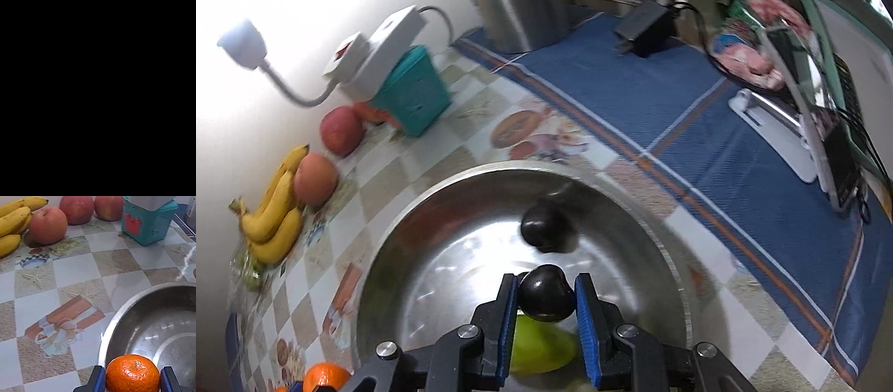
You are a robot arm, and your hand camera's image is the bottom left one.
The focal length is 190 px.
Which is closest to the camera between the surface at x=149, y=220 and the bowl at x=184, y=316?
bowl at x=184, y=316
Depth estimate for the surface at x=113, y=197, please. Report lengths in cm. Leave out the unit.
35.7
Find the distance between the surface at x=167, y=254 and the camera. Report lengths in cm. Leave out the unit.
32.6
Estimate the camera's range to the checked cloth at x=10, y=295. Report lengths in cm. Leave out the unit.
26.5
Can you tell how much farther the camera is from the surface at x=176, y=257 than from the surface at x=125, y=282 in cm? Leave out the unit.
4.5
what depth is the surface at x=129, y=212 at
Report lengths in cm. Leave out the unit.
31.4
need distance the checked cloth at x=10, y=295 to the bowl at x=184, y=316
Report lengths in cm. Leave out the unit.
25.4
